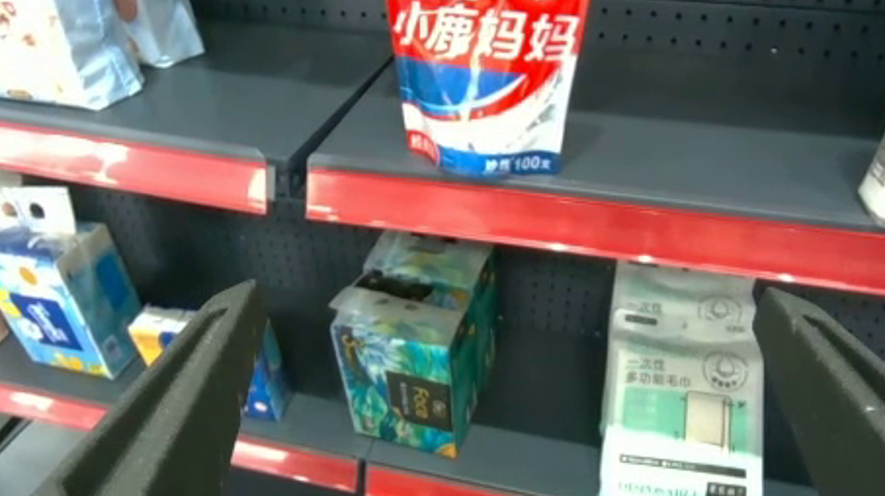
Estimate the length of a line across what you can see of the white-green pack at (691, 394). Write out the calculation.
True span ≈ 17.2 cm
Edges: (603, 387), (763, 400)
Span in pixels = sqrt((763 - 603)^2 + (400 - 387)^2) = 161 px
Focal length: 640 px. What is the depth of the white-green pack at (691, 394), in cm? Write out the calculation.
Distance = focal length * true span / span in pixels = 640 * 17.2 / 161 = 68.4 cm
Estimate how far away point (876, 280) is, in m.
0.43
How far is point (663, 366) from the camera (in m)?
0.71
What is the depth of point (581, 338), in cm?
86.9
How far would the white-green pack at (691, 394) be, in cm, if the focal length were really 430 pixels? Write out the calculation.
Distance = focal length * true span / span in pixels = 430 * 17.2 / 161 = 45.9 cm
